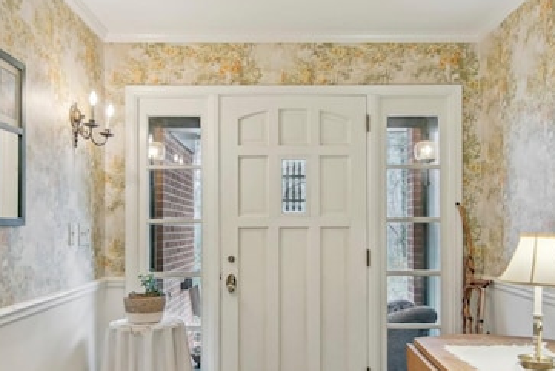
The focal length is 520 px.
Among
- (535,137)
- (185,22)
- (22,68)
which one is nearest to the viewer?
(22,68)

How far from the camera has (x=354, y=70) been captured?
327cm

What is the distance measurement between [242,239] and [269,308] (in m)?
0.45

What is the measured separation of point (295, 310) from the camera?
3181 mm

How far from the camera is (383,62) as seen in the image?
3.28m

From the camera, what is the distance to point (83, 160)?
114 inches

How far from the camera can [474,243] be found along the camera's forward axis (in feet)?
10.4

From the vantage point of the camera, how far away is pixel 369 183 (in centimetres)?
320

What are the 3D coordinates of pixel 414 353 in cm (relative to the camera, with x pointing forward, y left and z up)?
(222, -59, -72)

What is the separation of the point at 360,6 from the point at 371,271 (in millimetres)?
1530

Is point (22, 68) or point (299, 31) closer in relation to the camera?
point (22, 68)

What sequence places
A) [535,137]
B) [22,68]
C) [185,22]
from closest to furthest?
[22,68]
[535,137]
[185,22]

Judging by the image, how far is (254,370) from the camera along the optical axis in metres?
3.17

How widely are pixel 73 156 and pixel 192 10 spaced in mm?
1020

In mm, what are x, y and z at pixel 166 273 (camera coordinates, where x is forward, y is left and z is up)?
(3209, 681, -542)

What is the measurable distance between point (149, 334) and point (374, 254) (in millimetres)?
1388

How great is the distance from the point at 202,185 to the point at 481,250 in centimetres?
176

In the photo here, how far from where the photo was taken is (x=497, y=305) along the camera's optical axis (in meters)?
2.96

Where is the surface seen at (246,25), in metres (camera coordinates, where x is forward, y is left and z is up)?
(3.13, 0.18, 0.95)

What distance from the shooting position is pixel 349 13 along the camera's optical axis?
9.60 feet

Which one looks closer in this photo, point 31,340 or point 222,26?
point 31,340

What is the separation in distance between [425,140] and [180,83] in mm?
1562
